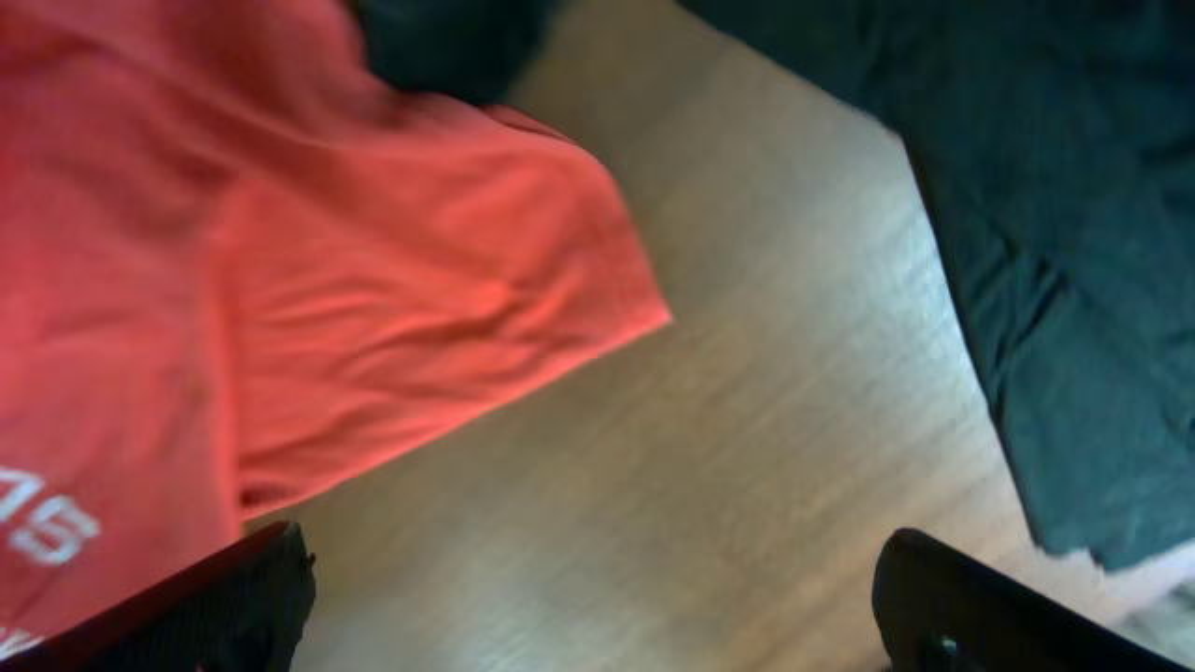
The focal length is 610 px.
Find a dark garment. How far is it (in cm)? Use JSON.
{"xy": [450, 47], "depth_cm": 22.4}
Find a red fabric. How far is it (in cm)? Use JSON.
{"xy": [322, 258], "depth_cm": 26.0}
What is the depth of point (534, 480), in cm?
30.5
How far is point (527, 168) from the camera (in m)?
0.246
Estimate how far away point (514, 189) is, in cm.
24.9
